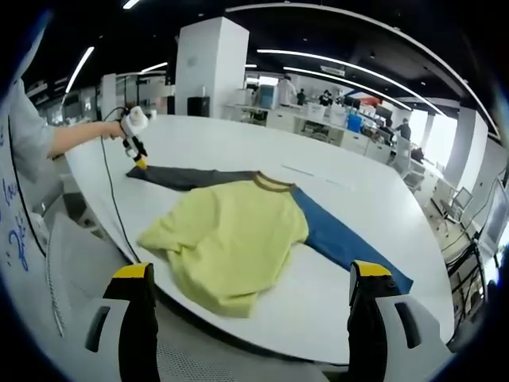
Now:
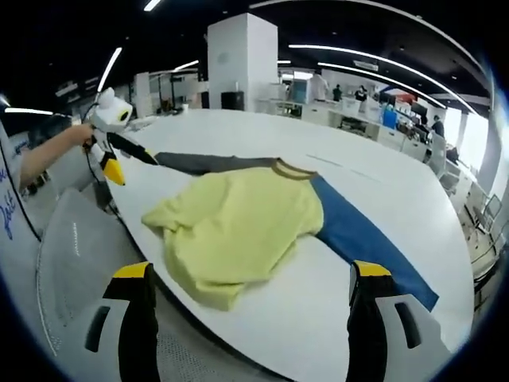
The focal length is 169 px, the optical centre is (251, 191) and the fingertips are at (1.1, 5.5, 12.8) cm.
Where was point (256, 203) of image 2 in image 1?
[247, 217]
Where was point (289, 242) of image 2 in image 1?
[285, 252]
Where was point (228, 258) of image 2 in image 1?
[237, 272]
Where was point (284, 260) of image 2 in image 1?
[284, 268]
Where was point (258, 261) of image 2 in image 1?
[264, 272]
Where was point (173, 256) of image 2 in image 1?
[187, 278]
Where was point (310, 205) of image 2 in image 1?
[295, 216]
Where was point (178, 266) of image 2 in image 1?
[194, 286]
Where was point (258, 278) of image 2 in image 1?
[266, 287]
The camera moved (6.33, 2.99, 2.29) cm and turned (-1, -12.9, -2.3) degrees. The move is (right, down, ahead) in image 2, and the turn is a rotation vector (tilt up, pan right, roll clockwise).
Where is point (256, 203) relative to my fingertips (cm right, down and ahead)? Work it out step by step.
In image 1: (247, 217)
Lens distortion: small
With the camera's turn undone = (247, 217) rotated by (1, 12.9, 2.3) degrees = (284, 215)
Disparity in x = 284 - 256 = 28 px
Pixels from centre = 284 - 251 = 33 px
Depth = (focal length × move right - pixels from centre × move ahead) / disparity = (169 × 6.33 - 33 × 2.29) / 28 = (1069.77 - 75.57) / 28 = 994.2 / 28 = 35.5 cm
Right of the camera = (x - centre x) × depth / focal length = (256 - 251) × 35.5 / 169 = 1.1 cm
Down from the camera = (y - centre y) × depth / focal length = (203 - 191) × 35.5 / 169 = 2.5 cm
From the fingertips = (right, down, depth) - fingertips = (1.1, 2.5, 35.5) - (1.1, 5.5, 12.8) = (0.0, -3.0, 22.7) cm
Between the fingers? no
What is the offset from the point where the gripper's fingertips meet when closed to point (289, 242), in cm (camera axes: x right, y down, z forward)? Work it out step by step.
In image 1: (285, 252)
Lens distortion: small
With the camera's turn undone = (285, 252) rotated by (1, 12.9, 2.3) degrees = (324, 255)
Disparity in x = 324 - 289 = 35 px
Pixels from centre = 324 - 251 = 73 px
Depth = (focal length × move right - pixels from centre × move ahead) / disparity = (169 × 6.33 - 73 × 2.29) / 35 = (1069.77 - 167.17) / 35 = 902.6 / 35 = 25.8 cm
Right of the camera ≈ 6.1 cm
Down from the camera ≈ 8.1 cm
From the fingertips = (right, down, depth) - fingertips = (6.1, 8.1, 25.8) - (1.1, 5.5, 12.8) = (5.0, 2.6, 13.0) cm
Between the fingers? no
